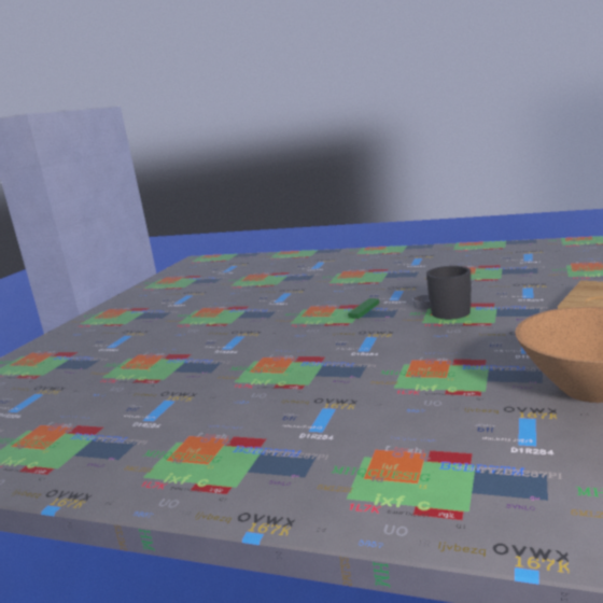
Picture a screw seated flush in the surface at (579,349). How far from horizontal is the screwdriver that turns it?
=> About 39°.
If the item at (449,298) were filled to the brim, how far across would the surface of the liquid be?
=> About 2.1 inches.
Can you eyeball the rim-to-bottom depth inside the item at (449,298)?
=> About 2.1 inches.
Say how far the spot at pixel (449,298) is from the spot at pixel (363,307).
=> About 5.5 inches.
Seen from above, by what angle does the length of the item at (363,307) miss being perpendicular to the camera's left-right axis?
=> About 36°.
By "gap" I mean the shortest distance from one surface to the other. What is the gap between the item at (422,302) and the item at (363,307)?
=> About 2.2 inches.
